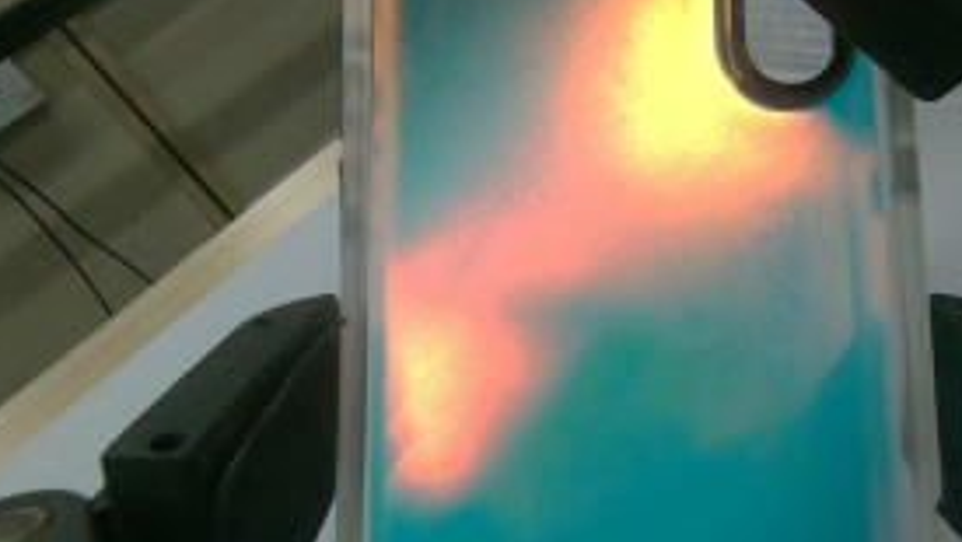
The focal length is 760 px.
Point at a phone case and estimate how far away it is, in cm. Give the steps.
Position in the image: (620, 505)
Edges: (348, 295), (900, 295)
Span in the image = 900 - 348 = 552 px
Actual span ~ 6.8 cm
Distance = focal length * actual span / span in the image = 760 * 6.8 / 552 = 9.4 cm
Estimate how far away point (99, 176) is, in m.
1.25
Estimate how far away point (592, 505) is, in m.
0.09
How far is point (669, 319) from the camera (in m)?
0.09
